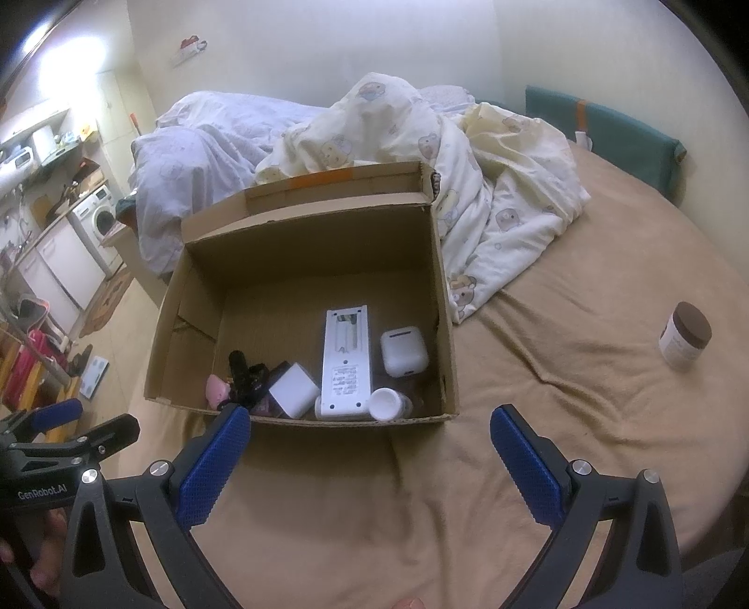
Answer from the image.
Compute the position of the small white bottle relative to the camera in centimetres. Axis convention: x right, y forward, z up. (1.3, 21.6, -6.1)
pos of the long white remote relative to cam, x right, y forward, z up, in centimetres (-2.3, 26.1, -3.3)
